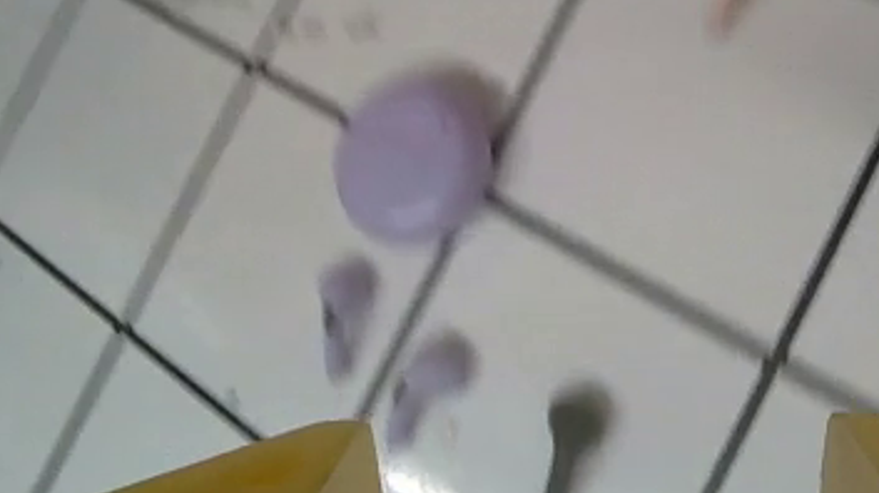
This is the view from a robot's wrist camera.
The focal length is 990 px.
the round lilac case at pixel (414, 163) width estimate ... 5cm
